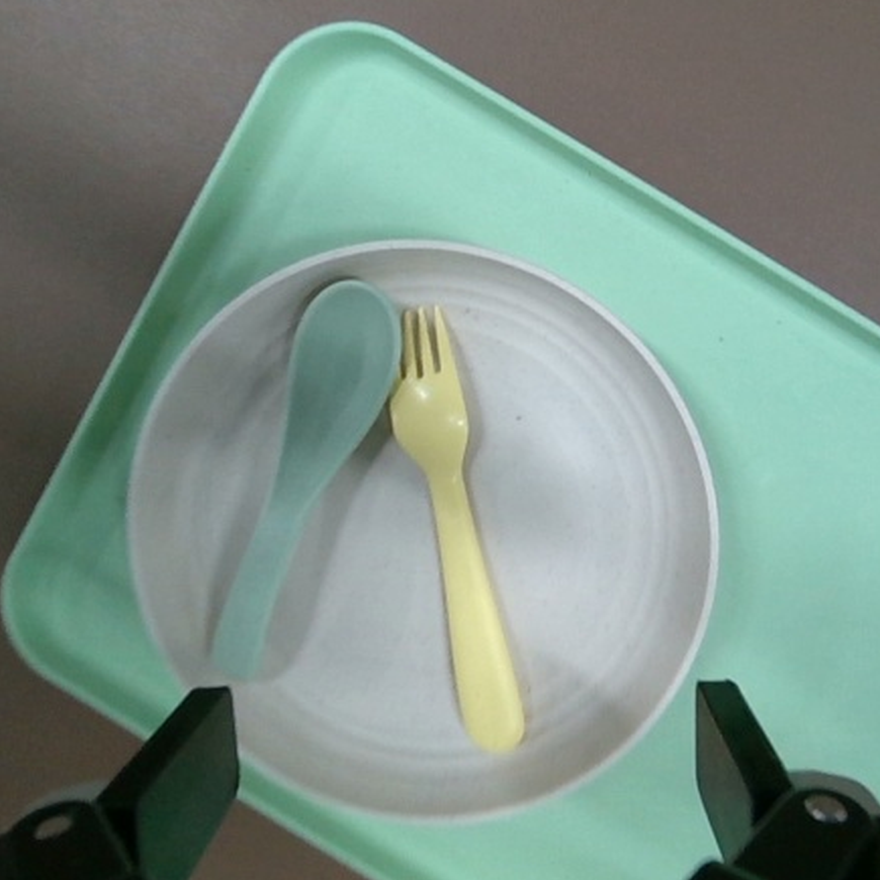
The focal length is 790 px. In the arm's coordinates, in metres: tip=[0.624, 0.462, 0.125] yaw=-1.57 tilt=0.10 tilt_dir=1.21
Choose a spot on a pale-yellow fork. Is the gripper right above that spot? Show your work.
Pale-yellow fork: pixel (452, 533)
Spot straight below the gripper: (515, 554)
Gap right in the picture ≈ -0.021 m
Gap up in the picture ≈ 0.010 m
Picture right, in the arm's axes = (cos(yaw), sin(yaw)) = (cos(-1.57), sin(-1.57)) = (0.001, -1.000)
Picture up, in the arm's axes = (-sin(yaw), cos(yaw)) = (1.000, 0.001)
Move = gap right × picture right + gap up × picture up = -0.021 × (0.001, -1.000) + 0.010 × (1.000, 0.001) = (0.010, 0.021) m
Goal = tip + move = (0.624, 0.462) + (0.010, 0.021) = (0.634, 0.483) m
Distance to move = √(0.010² + 0.021²) = 0.023 m
Lined up (within 0.02 m)? 0.023 ≥ 0.02, so no
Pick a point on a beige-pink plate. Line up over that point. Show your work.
Beige-pink plate: pixel (593, 533)
Spot straight below the gripper: (515, 554)
Gap right in the picture ≈ 0.028 m
Gap up in the picture ≈ 0.008 m
Picture right, in the arm's axes = (cos(yaw), sin(yaw)) = (cos(-1.57), sin(-1.57)) = (0.001, -1.000)
Picture up, in the arm's axes = (-sin(yaw), cos(yaw)) = (1.000, 0.001)
Move = gap right × picture right + gap up × picture up = 0.028 × (0.001, -1.000) + 0.008 × (1.000, 0.001) = (0.008, -0.028) m
Goal = tip + move = (0.624, 0.462) + (0.008, -0.028) = (0.632, 0.434) m
Distance to move = √(0.008² + (-0.028)²) = 0.029 m
Lined up to begin with (within 0.02 m)? 0.029 ≥ 0.02, so no
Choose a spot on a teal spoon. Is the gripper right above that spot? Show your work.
Teal spoon: pixel (302, 452)
Spot straight below the gripper: (515, 554)
Gap right in the picture ≈ -0.069 m
Gap up in the picture ≈ 0.039 m
Picture right, in the arm's axes = (cos(yaw), sin(yaw)) = (cos(-1.57), sin(-1.57)) = (0.001, -1.000)
Picture up, in the arm's axes = (-sin(yaw), cos(yaw)) = (1.000, 0.001)
Move = gap right × picture right + gap up × picture up = -0.069 × (0.001, -1.000) + 0.039 × (1.000, 0.001) = (0.039, 0.069) m
Goal = tip + move = (0.624, 0.462) + (0.039, 0.069) = (0.663, 0.531) m
Distance to move = √(0.039² + 0.069²) = 0.079 m
Lined up (within 0.02 m)? 0.079 ≥ 0.02, so no
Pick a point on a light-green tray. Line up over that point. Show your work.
Light-green tray: pixel (878, 533)
Spot straight below the gripper: (515, 554)
Gap right in the picture ≈ 0.127 m
Gap up in the picture ≈ 0.008 m
Picture right, in the arm's axes = (cos(yaw), sin(yaw)) = (cos(-1.57), sin(-1.57)) = (0.001, -1.000)
Picture up, in the arm's axes = (-sin(yaw), cos(yaw)) = (1.000, 0.001)
Move = gap right × picture right + gap up × picture up = 0.127 × (0.001, -1.000) + 0.008 × (1.000, 0.001) = (0.008, -0.127) m
Goal = tip + move = (0.624, 0.462) + (0.008, -0.127) = (0.632, 0.335) m
Distance to move = √(0.008² + (-0.127)²) = 0.127 m
Lined up to begin with (within 0.02 m)? 0.127 ≥ 0.02, so no
